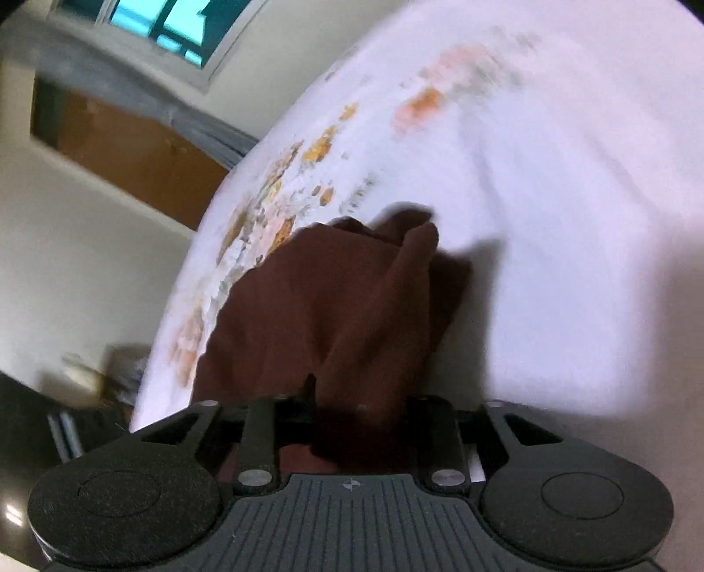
**I need to know which of the spot at pixel (606, 372) and the spot at pixel (460, 346) is farther from the camera.**
The spot at pixel (460, 346) lies farther out.

**I'm wondering how far the spot at pixel (156, 131) is from the spot at pixel (221, 100).**
I'd say 53.6 centimetres.

**What depth would a depth sensor at the camera report for the spot at pixel (577, 301)?**
About 10.8 centimetres from the camera.

**Check which of the spot at pixel (156, 131) and the spot at pixel (224, 357) is farther from the camera.**
It's the spot at pixel (156, 131).

